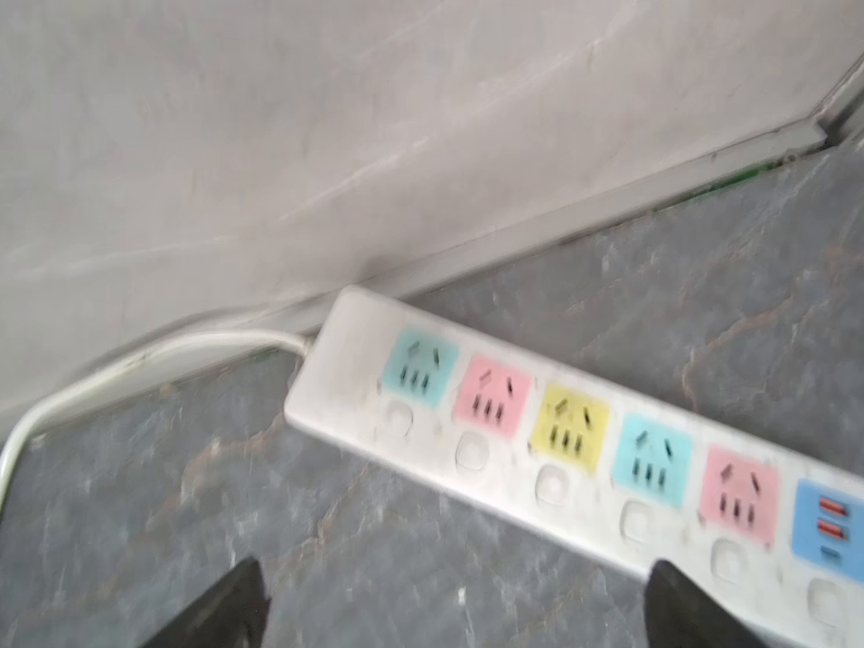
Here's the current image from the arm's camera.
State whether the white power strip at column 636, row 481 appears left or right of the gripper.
Right.

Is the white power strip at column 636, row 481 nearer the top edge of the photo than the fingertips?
Yes.

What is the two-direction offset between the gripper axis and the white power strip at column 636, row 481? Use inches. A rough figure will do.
Right 3 in; down 2 in.

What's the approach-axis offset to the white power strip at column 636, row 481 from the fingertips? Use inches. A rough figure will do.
3 in.

